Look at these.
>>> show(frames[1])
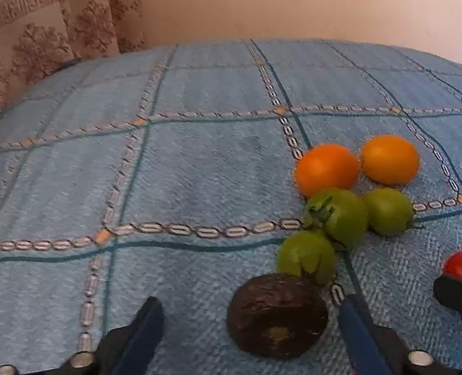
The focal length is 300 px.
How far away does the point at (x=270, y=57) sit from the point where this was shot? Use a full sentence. Relative to the camera, the point at (x=270, y=57) sits at a depth of 37.2 cm.
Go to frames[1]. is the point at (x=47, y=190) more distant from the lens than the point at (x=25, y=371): Yes.
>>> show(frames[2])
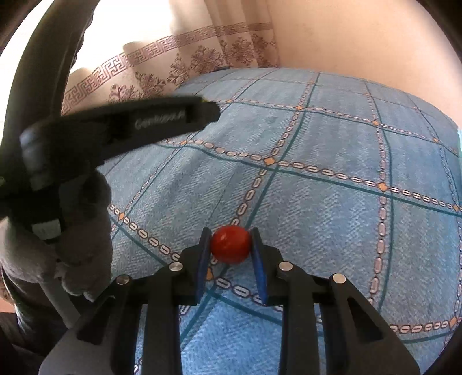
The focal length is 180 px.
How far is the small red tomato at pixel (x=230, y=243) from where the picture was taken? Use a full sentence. The estimated depth of the small red tomato at pixel (x=230, y=243) from the camera is 10.6 cm.
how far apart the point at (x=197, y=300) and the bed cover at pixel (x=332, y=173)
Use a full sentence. The vector from the point at (x=197, y=300) to the bed cover at pixel (x=332, y=173) has a length of 16.0 cm.
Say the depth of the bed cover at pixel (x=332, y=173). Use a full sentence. The camera's distance to the bed cover at pixel (x=332, y=173) comes out to 15.4 cm.
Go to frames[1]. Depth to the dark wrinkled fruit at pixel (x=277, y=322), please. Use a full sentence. The distance from the camera to the dark wrinkled fruit at pixel (x=277, y=322) is 9.9 cm.
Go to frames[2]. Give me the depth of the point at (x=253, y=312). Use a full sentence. The camera sees the point at (x=253, y=312) at a depth of 9.9 cm.
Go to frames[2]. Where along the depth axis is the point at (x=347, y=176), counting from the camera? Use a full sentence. The photo places the point at (x=347, y=176) at a depth of 14.7 cm.
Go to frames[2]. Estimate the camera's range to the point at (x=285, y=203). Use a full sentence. The camera is separated from the point at (x=285, y=203) by 14.8 cm.
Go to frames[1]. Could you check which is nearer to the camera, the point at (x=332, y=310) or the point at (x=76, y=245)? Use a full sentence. Weighing the point at (x=332, y=310) against the point at (x=76, y=245) for camera distance, the nearer is the point at (x=332, y=310).
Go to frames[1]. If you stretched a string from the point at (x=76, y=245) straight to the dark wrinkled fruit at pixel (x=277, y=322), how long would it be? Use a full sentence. A straight line from the point at (x=76, y=245) to the dark wrinkled fruit at pixel (x=277, y=322) would be 12.5 cm long.
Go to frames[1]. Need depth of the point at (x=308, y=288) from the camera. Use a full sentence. The point at (x=308, y=288) has a depth from the camera of 10.4 cm.
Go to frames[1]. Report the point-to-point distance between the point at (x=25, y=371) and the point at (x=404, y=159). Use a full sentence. The Euclidean distance from the point at (x=25, y=371) to the point at (x=404, y=159) measures 25.7 cm.
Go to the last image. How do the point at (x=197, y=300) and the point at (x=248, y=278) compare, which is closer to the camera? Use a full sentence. Between the point at (x=197, y=300) and the point at (x=248, y=278), the one that comes first in depth is the point at (x=197, y=300).
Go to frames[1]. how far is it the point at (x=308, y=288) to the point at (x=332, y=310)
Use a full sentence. The 3D distance between the point at (x=308, y=288) and the point at (x=332, y=310) comes to 3.5 cm.
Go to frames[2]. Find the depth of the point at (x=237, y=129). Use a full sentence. Looking through the camera, the point at (x=237, y=129) is about 23.2 cm away.
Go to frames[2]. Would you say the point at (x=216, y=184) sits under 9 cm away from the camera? No.
